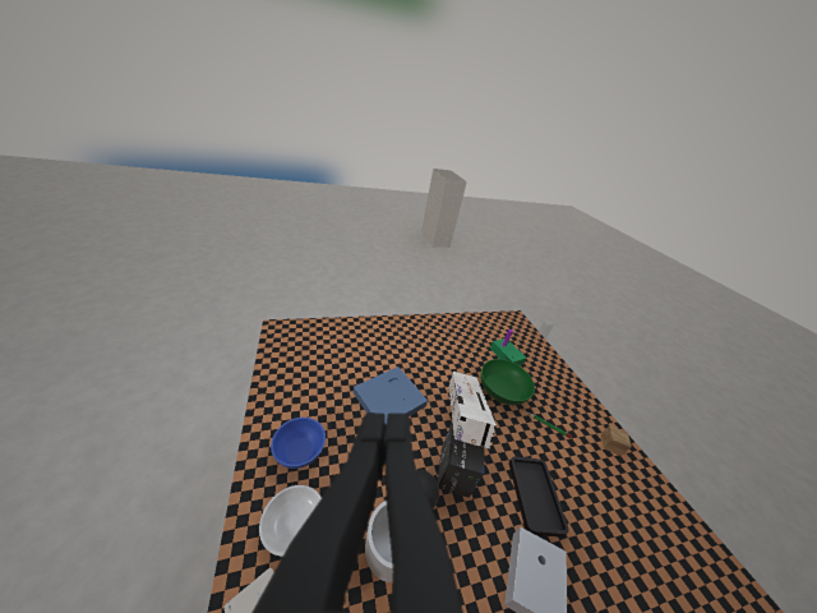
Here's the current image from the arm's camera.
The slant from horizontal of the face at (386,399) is 0 degrees.
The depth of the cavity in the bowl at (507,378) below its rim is 3.2 centimetres.
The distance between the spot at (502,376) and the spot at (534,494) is 24.9 centimetres.
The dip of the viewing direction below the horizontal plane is 36 degrees.
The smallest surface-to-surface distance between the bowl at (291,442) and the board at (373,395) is 9.0 centimetres.
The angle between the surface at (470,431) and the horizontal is 60 degrees.
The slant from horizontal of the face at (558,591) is 0 degrees.
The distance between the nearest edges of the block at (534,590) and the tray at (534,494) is 1.2 centimetres.
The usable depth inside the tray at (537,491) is 0.8 centimetres.
